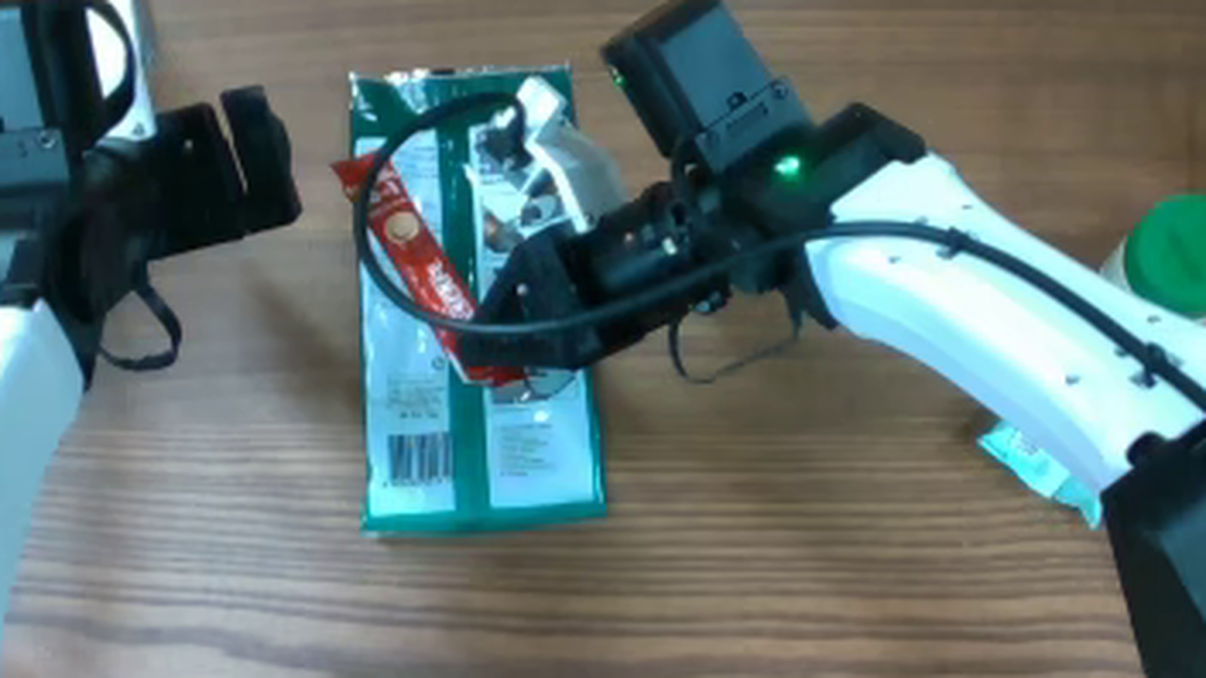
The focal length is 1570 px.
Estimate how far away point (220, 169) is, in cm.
72.5
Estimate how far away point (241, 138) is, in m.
0.741
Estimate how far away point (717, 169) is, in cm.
66.9
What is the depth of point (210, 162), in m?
0.724
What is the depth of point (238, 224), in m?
0.732
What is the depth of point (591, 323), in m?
0.713
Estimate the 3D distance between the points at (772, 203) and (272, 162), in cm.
26.2
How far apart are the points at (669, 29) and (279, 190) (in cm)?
21.4
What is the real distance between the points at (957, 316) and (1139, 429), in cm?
8.8
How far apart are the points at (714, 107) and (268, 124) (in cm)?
22.3
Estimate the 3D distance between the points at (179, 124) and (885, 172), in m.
0.328
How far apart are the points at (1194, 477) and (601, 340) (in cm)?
31.5
